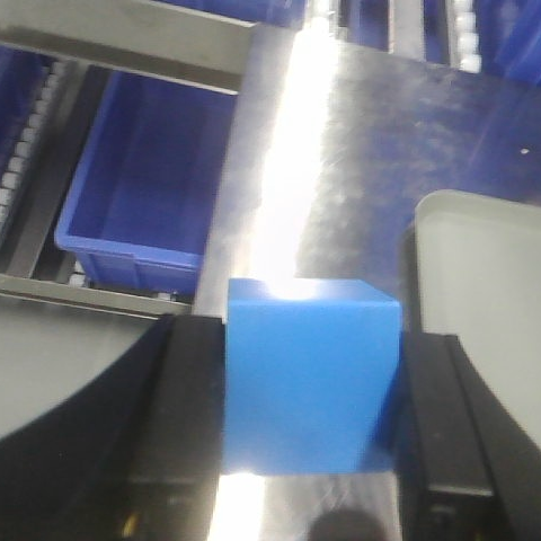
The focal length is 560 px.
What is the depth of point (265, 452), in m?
0.11
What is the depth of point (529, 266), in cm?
38.9
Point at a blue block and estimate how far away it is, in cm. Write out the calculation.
Position in the image: (312, 344)
Edges: (226, 374), (392, 379)
Apparent size = √((392 − 226)² + (379 − 374)²) = 166 px
Physical size ≈ 3.2 cm
Depth = focal length × physical size / apparent size = 560 × 3.2 / 166 = 10.8 cm
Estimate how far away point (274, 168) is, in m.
0.40
